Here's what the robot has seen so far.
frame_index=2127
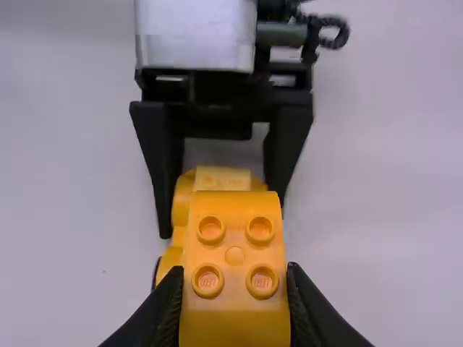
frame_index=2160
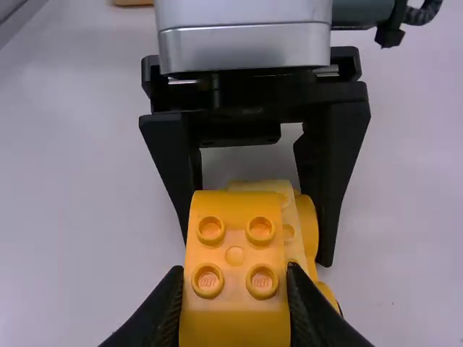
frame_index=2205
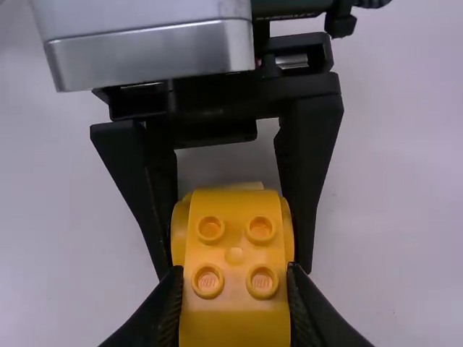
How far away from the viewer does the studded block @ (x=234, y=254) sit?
8.9 cm

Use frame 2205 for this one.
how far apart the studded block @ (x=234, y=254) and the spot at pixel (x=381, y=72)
21.5 cm

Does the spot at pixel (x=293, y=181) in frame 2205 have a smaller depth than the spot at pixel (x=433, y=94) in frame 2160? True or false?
True

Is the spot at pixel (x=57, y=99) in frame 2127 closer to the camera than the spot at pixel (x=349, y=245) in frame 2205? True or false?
False

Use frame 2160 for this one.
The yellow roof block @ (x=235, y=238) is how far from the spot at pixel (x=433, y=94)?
25.4 cm

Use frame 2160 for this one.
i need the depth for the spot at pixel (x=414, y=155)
20.5 cm

